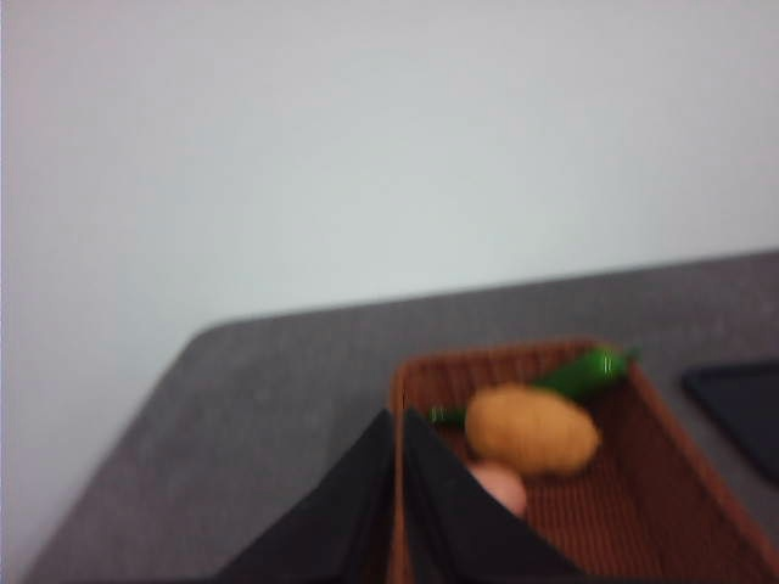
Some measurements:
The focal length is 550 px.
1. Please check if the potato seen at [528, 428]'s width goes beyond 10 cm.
No.
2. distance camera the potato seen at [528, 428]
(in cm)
38.1
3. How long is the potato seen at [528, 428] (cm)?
9.0
